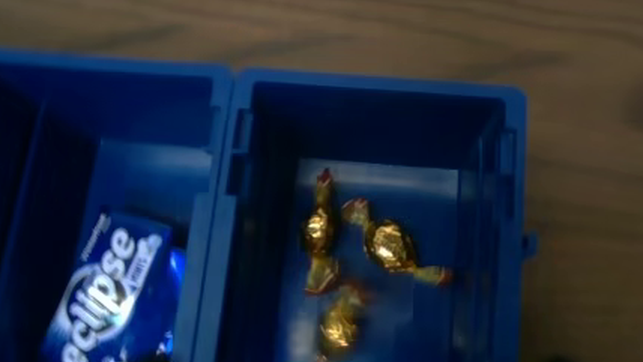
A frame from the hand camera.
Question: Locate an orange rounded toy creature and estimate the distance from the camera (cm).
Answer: The camera can't see the orange rounded toy creature from here.

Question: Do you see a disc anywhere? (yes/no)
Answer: No.

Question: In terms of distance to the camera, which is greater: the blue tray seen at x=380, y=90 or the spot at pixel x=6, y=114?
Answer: The spot at pixel x=6, y=114.

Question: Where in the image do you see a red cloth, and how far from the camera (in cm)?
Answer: I'd need a view that shows the red cloth, and this one doesn't.

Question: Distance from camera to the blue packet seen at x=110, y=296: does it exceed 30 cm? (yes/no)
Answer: No.

